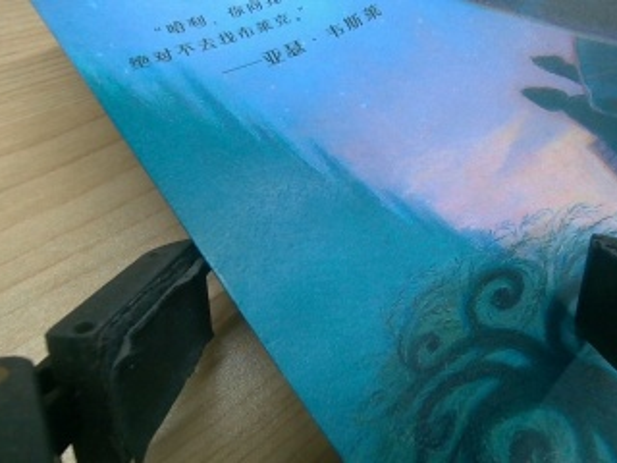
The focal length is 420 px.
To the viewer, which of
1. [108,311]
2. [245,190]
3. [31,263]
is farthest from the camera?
[31,263]

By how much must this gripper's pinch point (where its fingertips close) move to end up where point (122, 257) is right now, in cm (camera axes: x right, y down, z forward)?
(-7.2, 0.1, 0.8)

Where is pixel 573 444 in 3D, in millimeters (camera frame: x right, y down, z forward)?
(49, 40, 73)

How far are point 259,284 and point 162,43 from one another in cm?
6.0

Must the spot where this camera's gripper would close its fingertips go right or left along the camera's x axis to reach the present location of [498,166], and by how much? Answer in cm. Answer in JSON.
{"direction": "right", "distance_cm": 2.5}

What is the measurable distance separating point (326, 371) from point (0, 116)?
0.407ft

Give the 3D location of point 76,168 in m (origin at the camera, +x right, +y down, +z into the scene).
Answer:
(-0.067, -0.018, 0.127)

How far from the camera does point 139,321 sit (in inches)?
2.58

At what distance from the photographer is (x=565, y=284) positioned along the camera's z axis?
8.6 centimetres

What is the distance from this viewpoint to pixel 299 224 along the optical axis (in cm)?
8.4

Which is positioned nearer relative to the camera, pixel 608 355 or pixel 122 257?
pixel 608 355

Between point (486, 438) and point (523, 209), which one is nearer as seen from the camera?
point (486, 438)

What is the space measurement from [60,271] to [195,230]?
5.7cm

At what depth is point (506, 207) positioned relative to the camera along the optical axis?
92mm

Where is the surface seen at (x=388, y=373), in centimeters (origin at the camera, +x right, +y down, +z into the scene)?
(1.4, 2.5, 7.3)

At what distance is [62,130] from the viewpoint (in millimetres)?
132

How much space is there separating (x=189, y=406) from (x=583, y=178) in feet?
0.372

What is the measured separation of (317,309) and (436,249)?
0.028 metres

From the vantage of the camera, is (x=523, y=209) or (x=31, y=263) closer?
(x=523, y=209)

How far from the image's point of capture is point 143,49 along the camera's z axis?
0.095 metres

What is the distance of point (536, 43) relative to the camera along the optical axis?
0.394 ft

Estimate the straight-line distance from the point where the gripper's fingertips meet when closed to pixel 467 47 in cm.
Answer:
6.3

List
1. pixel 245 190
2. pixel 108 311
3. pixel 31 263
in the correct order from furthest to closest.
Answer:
pixel 31 263, pixel 245 190, pixel 108 311

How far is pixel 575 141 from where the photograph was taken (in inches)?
4.02

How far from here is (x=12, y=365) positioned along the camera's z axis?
0.059 metres

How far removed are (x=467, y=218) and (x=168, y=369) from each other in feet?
0.218

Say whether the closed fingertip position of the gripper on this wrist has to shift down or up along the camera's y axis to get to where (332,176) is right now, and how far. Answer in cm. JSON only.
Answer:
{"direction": "up", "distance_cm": 1.8}
